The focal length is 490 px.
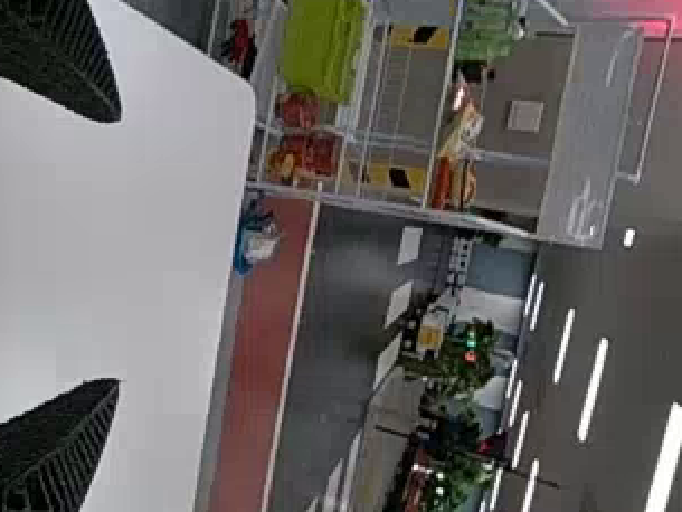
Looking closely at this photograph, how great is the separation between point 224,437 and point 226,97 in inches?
111.82

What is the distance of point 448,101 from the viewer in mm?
1477

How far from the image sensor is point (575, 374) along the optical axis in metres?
7.19

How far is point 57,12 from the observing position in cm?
13.2

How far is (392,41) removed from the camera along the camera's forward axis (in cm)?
223.5

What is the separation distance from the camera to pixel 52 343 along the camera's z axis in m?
0.38

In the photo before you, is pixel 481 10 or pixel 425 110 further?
pixel 425 110

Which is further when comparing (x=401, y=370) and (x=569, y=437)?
(x=401, y=370)

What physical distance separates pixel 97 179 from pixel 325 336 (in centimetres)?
383.2

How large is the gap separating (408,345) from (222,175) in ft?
29.01

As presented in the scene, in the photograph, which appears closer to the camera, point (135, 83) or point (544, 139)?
point (135, 83)

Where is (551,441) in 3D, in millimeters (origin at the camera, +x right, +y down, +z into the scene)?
(3239, 2876, 7662)

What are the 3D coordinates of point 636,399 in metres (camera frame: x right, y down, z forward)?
(2.787, 1.357, 4.718)

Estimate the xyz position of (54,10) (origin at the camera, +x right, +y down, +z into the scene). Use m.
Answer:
(-0.081, -0.070, 0.131)

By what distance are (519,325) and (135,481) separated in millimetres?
10310

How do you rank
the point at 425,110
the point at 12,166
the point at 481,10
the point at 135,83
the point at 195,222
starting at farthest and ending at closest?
the point at 425,110 → the point at 481,10 → the point at 195,222 → the point at 135,83 → the point at 12,166

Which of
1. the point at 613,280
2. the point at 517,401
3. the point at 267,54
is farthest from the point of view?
the point at 517,401

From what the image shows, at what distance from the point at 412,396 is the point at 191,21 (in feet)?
29.01

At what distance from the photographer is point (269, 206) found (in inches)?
107.13

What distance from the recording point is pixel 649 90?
1896 mm

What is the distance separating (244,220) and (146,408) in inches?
71.53

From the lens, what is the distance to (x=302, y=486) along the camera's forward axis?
442.6 centimetres

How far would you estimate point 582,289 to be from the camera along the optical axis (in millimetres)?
7947
